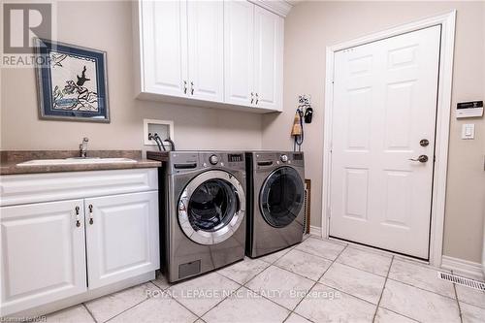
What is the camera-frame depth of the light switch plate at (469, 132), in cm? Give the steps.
Edges: (468, 123), (468, 139)
Actual span parallel to the image plane ≈ 11.6 cm
Span in the image = 139 - 123 = 16 px
Focal length ≈ 230 px
Depth = focal length · actual span / span in the image = 230 · 11.6 / 16 = 166.8 cm
